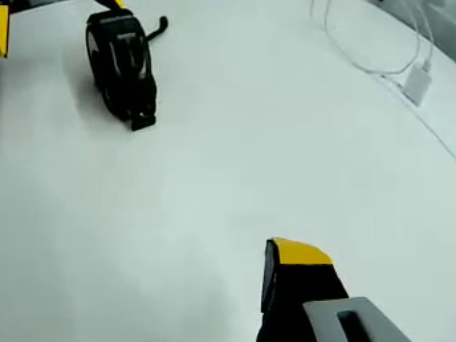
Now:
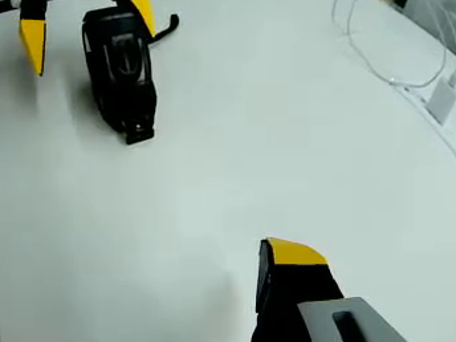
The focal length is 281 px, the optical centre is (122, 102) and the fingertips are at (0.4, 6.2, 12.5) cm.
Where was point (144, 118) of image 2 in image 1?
[146, 107]
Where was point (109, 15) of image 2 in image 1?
[111, 17]
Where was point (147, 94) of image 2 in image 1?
[148, 86]
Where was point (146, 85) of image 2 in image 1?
[147, 78]
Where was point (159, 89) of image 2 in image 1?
[158, 81]
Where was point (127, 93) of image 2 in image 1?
[130, 85]
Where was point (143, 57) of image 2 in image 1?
[145, 53]
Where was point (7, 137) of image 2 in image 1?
[13, 134]
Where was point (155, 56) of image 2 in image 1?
[153, 52]
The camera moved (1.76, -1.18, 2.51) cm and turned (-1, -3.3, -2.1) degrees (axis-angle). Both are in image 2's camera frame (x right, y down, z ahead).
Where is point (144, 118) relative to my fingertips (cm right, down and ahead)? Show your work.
In image 1: (146, 107)
Lens distortion: small
Corrected for the turn = (146, 107) rotated by (1, 3.3, 2.1) degrees = (162, 103)
Disparity in x = 162 - 144 = 18 px
Pixels from centre = 162 - 122 = 40 px
Depth = (focal length · move right - pixels from centre · move ahead) / disparity = (281 · 1.76 - 40 · 2.51) / 18 = (494.56 - 100.4) / 18 = 394.16 / 18 = 21.9 cm
Right of the camera = (x - centre x) · depth / focal length = (144 - 122) · 21.9 / 281 = 1.7 cm
Down from the camera = (y - centre y) · depth / focal length = (118 - 102) · 21.9 / 281 = 1.2 cm
Offset = (right, down, depth) - fingertips = (1.7, 1.2, 21.9) - (0.4, 6.2, 12.5) = (1.3, -5.0, 9.4) cm
Would the fingertips close on that exact spot? no
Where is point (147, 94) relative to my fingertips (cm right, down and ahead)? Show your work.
In image 1: (148, 86)
Lens distortion: small
Corrected for the turn = (148, 86) rotated by (1, 3.3, 2.1) degrees = (165, 82)
Disparity in x = 165 - 147 = 18 px
Pixels from centre = 165 - 122 = 43 px
Depth = (focal length · move right - pixels from centre · move ahead) / disparity = (281 · 1.76 - 43 · 2.51) / 18 = (494.56 - 107.93) / 18 = 386.63 / 18 = 21.5 cm
Right of the camera = (x - centre x) · depth / focal length = (147 - 122) · 21.5 / 281 = 1.9 cm
Down from the camera = (y - centre y) · depth / focal length = (94 - 102) · 21.5 / 281 = -0.6 cm
Offset = (right, down, depth) - fingertips = (1.9, -0.6, 21.5) - (0.4, 6.2, 12.5) = (1.5, -6.8, 9.0) cm
Would the fingertips close on that exact spot? no
